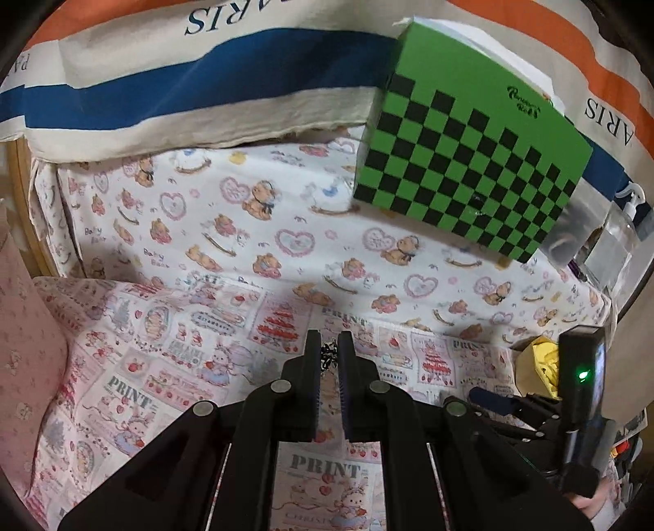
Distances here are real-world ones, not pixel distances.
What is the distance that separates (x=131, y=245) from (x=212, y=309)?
0.162 m

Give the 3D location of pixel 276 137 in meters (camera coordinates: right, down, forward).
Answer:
(-0.047, -0.132, 0.217)

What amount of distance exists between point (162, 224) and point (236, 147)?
120 millimetres

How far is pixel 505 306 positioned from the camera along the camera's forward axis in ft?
0.807

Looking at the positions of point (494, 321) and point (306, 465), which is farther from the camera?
point (494, 321)

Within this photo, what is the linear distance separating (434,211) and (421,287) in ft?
0.337

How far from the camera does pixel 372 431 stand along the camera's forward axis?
0.063 m

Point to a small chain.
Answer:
(325, 360)

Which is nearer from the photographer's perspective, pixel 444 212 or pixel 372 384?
pixel 372 384

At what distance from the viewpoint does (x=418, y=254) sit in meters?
0.221

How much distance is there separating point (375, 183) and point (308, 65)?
121 millimetres

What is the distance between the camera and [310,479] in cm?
13.5

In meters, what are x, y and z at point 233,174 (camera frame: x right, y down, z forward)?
(-0.078, -0.083, 0.191)

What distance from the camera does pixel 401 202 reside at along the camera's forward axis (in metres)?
0.166

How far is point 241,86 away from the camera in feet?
0.489

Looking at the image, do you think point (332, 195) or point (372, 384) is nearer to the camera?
point (372, 384)

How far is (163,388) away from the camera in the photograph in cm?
16.3

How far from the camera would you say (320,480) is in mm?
137
